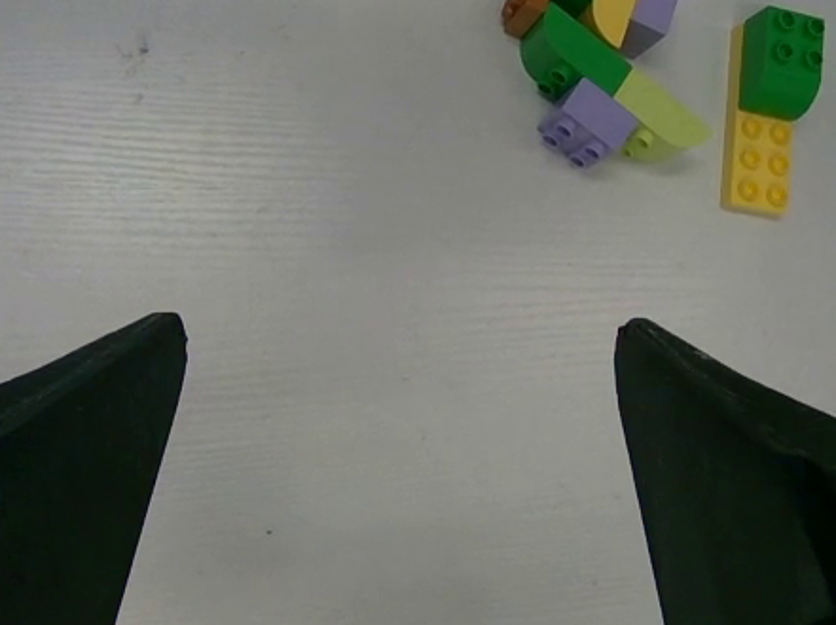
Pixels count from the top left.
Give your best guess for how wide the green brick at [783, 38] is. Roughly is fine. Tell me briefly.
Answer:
To fit around the green brick at [783, 38], the fingers should spread 3cm.
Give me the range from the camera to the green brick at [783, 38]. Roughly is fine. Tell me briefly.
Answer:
The green brick at [783, 38] appears at a camera distance of 35cm.
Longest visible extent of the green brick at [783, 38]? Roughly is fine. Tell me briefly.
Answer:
Judging from the image, the green brick at [783, 38] is about 5cm long.
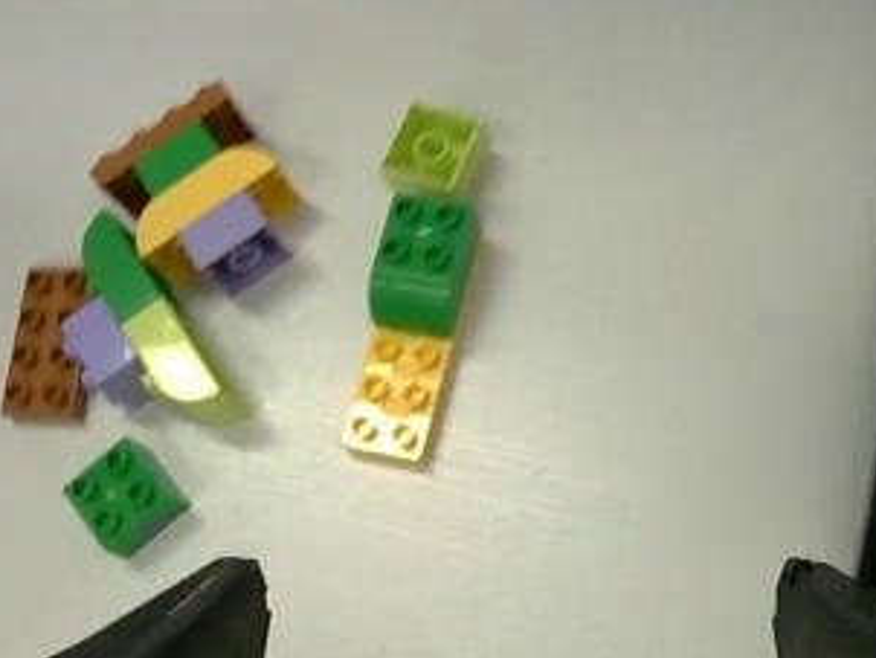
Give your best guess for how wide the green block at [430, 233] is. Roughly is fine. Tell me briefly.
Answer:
To fit around the green block at [430, 233], the fingers should spread 3cm.
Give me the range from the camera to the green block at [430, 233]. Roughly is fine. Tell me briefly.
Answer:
The green block at [430, 233] appears at a camera distance of 42cm.
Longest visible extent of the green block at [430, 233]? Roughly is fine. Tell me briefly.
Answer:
Judging from the image, the green block at [430, 233] is about 5cm long.
